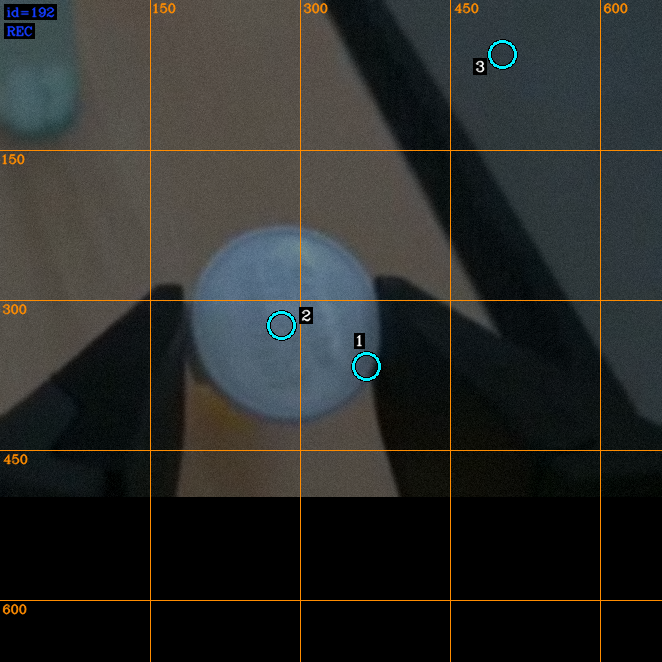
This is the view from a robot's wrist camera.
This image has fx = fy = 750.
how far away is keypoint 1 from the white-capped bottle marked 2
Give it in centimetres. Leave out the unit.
1.2
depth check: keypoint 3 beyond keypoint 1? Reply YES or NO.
YES.
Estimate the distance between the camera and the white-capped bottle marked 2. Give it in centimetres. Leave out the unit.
10.0
